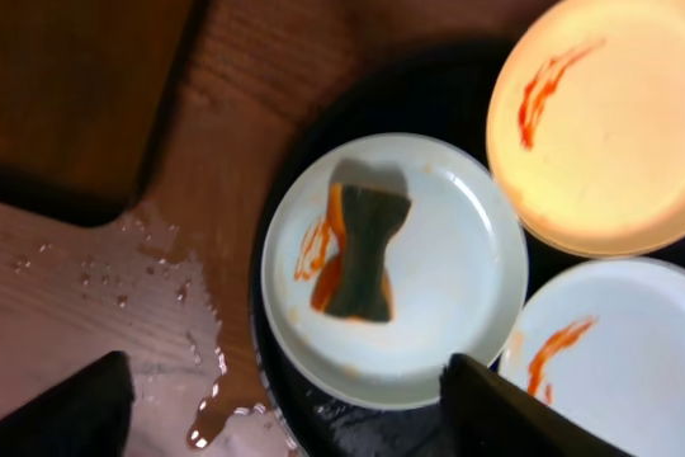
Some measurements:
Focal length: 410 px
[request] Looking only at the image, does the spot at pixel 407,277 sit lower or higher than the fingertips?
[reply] In the image, the spot at pixel 407,277 appears higher than the fingertips.
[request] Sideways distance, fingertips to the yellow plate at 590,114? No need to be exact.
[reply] 217 millimetres to the right.
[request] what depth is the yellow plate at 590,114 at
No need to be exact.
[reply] 291 millimetres or so.
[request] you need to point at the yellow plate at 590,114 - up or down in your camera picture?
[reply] Move the hand up.
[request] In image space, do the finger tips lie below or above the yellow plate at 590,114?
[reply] In the camera image, the finger tips are below the yellow plate at 590,114.
